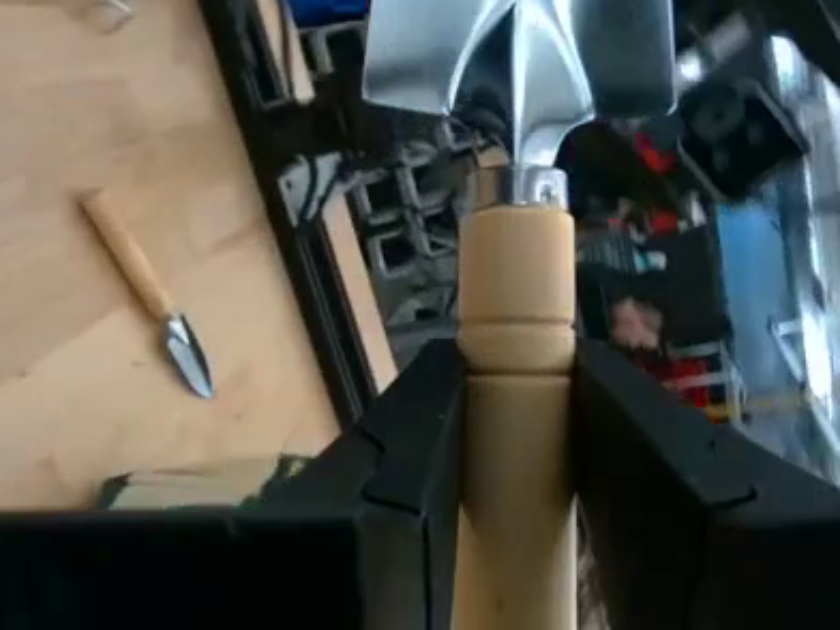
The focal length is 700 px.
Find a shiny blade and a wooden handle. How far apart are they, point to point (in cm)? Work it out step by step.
Shiny blade: at (183, 343), depth ≈ 48.7 cm
Wooden handle: at (133, 266), depth ≈ 44.8 cm
Gap in the image plane ≈ 5.8 cm
Depth gap = 48.7 - 44.8 = 3.9 cm
Distance = √(gap in the image plane² + depth gap²) = √(5.8² + 3.9²) = 7.0 cm
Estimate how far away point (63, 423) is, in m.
0.386
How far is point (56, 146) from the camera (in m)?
0.418
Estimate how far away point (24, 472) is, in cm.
35.5
